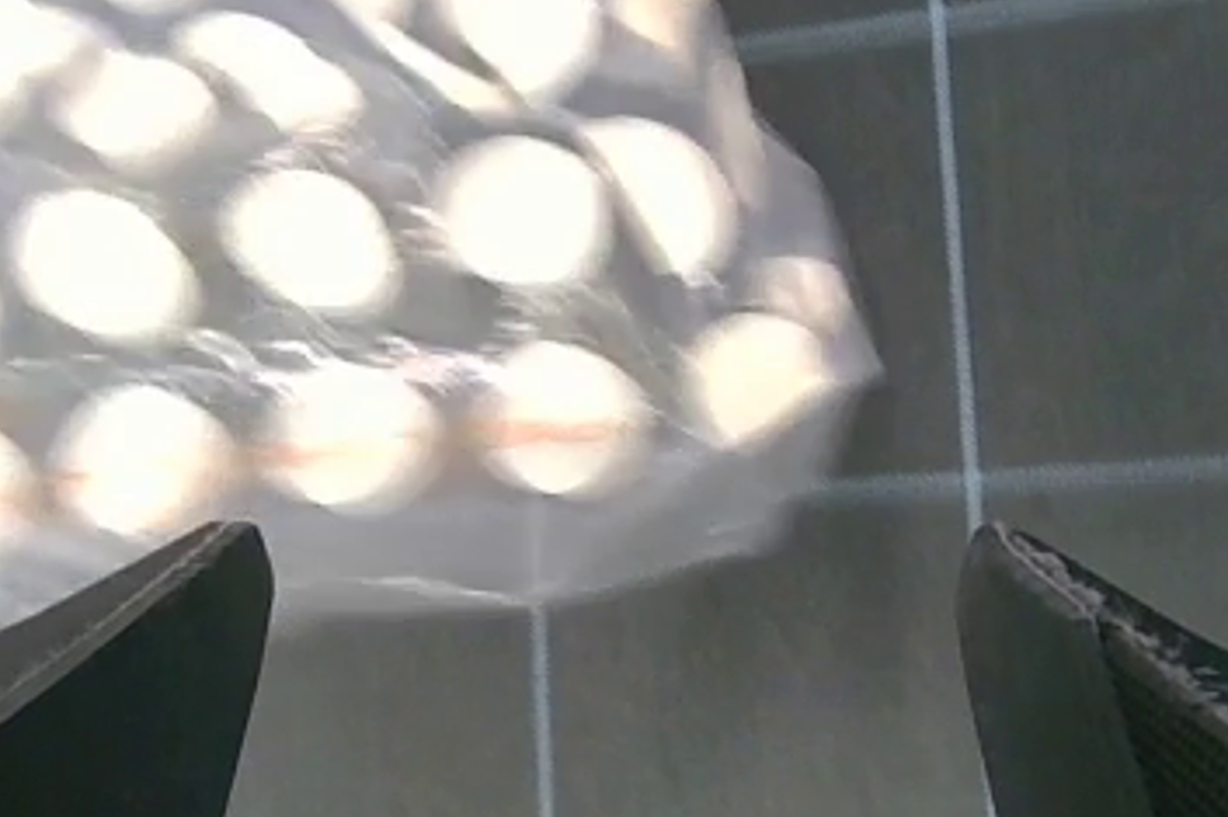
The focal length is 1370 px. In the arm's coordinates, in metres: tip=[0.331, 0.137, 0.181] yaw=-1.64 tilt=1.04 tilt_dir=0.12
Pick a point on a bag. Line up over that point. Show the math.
Bag: pixel (342, 203)
Spot straight below the gripper: (838, 575)
Error right in the image ≈ -0.108 m
Error up in the image ≈ 0.085 m
Image right, in the arm's axes = (cos(yaw), sin(yaw)) = (cos(-1.64), sin(-1.64)) = (-0.069, -0.998)
Image up, in the arm's axes = (-sin(yaw), cos(yaw)) = (0.998, -0.069)
Move = error right * image right + error up * image up = -0.108 * (-0.069, -0.998) + 0.085 * (0.998, -0.069) = (0.092, 0.102) m
Goal = tip + move = (0.331, 0.137) + (0.092, 0.102) = (0.423, 0.239) m
Length of the move = sqrt(0.092^2 + 0.102^2) = 0.137 m
Lined up before moving (within 0.02 m)? 0.137 >= 0.02, so no
